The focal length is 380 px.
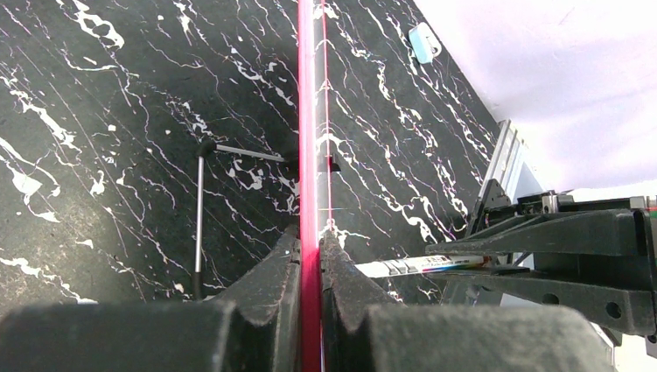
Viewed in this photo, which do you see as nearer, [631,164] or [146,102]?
[146,102]

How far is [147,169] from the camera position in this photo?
0.34 m

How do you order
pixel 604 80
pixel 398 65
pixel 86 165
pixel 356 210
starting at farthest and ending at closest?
1. pixel 604 80
2. pixel 398 65
3. pixel 356 210
4. pixel 86 165

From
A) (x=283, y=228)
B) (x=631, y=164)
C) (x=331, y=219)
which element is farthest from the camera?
(x=631, y=164)

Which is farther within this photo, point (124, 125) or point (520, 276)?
point (124, 125)

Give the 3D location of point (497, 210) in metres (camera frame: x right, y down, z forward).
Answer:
(0.292, 0.043, 0.662)

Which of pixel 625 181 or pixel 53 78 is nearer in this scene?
pixel 53 78

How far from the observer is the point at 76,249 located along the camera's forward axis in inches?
11.26

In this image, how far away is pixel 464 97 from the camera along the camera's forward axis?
0.75 meters

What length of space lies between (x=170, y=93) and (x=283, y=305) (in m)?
0.35

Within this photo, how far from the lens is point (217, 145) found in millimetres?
384

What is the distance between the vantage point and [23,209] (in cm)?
27.1

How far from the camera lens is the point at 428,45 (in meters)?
0.68

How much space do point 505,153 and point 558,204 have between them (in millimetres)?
573

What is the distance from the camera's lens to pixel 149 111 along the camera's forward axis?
0.35 meters

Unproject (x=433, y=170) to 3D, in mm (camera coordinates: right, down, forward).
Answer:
(170, -25, 621)

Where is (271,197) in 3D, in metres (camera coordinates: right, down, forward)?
(-0.062, 0.012, 0.412)

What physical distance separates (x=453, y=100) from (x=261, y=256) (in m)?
0.51

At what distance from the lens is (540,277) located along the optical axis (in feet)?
0.75

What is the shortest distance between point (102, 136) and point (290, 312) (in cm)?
31.1

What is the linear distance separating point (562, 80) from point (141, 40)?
2.400ft

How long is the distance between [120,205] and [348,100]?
328 millimetres

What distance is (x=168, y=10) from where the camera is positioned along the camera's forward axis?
0.39 meters
